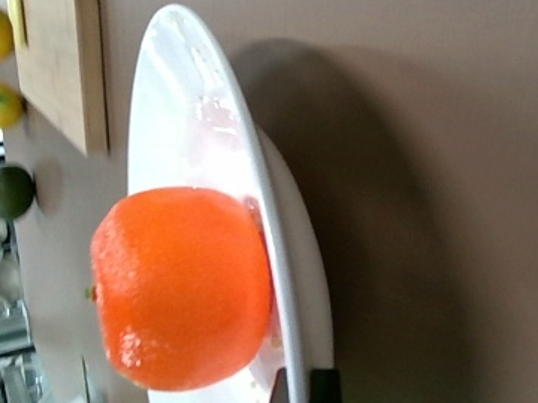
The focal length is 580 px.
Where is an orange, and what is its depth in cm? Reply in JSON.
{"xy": [180, 258], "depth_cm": 17.2}
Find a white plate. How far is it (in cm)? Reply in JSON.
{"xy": [193, 136], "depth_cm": 24.0}
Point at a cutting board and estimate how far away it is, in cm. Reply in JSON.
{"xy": [60, 57], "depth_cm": 45.5}
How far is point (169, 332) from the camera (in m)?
0.169
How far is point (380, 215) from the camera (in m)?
0.179
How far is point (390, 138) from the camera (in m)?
0.170
